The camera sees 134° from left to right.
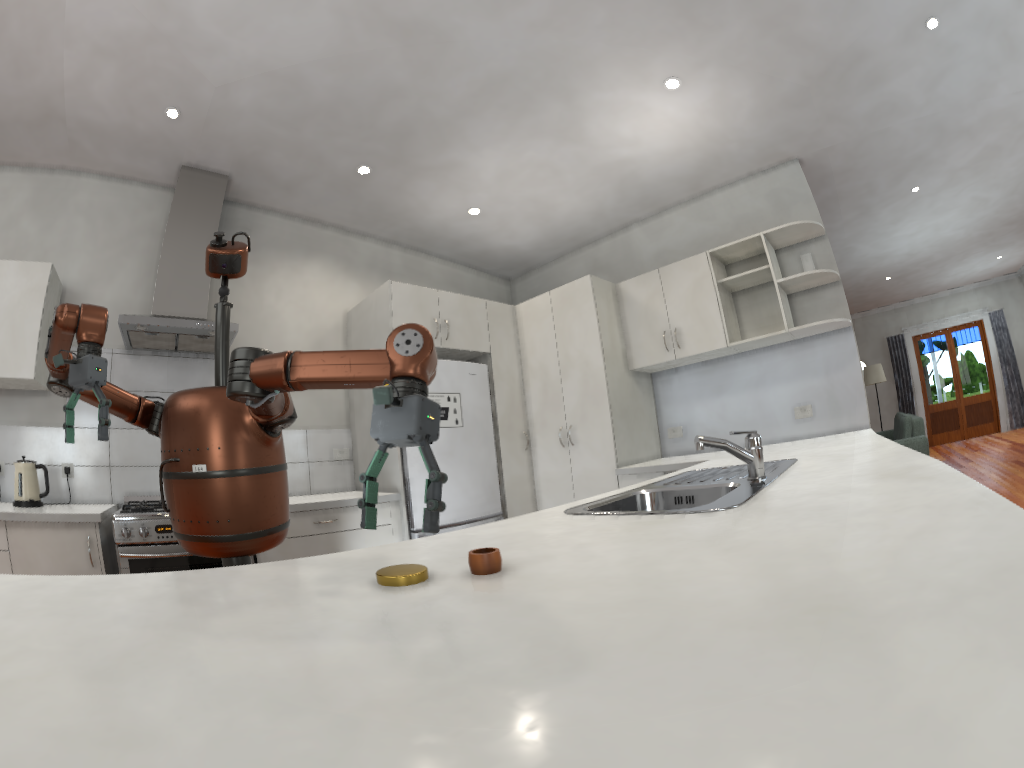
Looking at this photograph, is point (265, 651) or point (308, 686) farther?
point (265, 651)

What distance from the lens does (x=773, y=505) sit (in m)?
0.70

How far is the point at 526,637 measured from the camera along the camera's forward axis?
13.30 inches

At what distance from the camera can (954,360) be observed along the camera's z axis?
493.1 cm

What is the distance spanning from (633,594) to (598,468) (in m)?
2.24

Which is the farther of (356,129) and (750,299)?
(750,299)

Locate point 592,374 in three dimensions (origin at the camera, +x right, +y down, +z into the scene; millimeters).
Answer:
(493, -58, 2657)

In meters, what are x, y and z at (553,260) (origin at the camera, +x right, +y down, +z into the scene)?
(0.362, -1.077, 3.717)

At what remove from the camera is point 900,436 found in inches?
134.31

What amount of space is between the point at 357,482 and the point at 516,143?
7.507ft

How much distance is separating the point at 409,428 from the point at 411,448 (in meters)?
1.81

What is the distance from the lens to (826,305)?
2127 mm

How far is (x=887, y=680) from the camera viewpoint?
14.2cm

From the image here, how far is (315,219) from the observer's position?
2.76 metres

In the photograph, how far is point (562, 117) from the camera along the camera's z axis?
2.03 meters

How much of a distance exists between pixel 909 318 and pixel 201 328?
9.51 m

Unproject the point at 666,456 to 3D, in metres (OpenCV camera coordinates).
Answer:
(1.076, 0.505, 2.903)

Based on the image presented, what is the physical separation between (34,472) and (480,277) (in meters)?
3.62

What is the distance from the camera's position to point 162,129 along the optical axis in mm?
1561

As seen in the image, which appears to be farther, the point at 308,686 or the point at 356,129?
the point at 356,129

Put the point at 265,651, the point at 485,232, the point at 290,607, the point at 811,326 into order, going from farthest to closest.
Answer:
the point at 485,232 → the point at 811,326 → the point at 290,607 → the point at 265,651

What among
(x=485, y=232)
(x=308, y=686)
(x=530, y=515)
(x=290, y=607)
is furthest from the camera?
(x=485, y=232)

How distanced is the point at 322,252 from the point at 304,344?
27.42 inches
